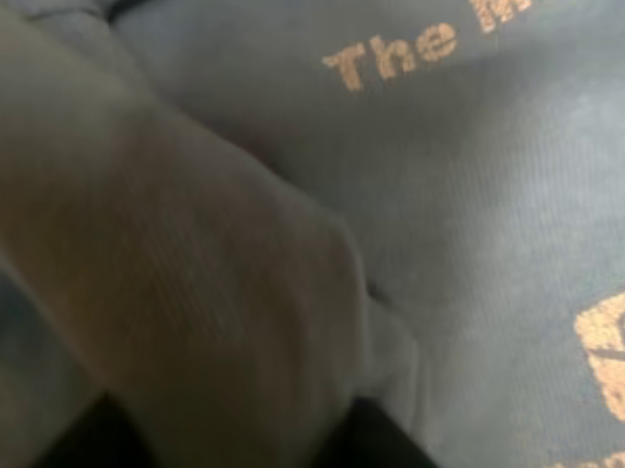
The real-world distance between the spot at (55, 450) and the spot at (182, 168) is approximately 3.7 cm.
The spot at (72, 138) lies at roughly 8.4 cm from the camera.
The nearer to the camera, of the spot at (494, 408) and the spot at (32, 212), is the spot at (32, 212).
The spot at (59, 333) is at a depth of 8.7 cm.
Straight-line distance, the spot at (494, 408) to the spot at (72, 138): 7.6 cm.
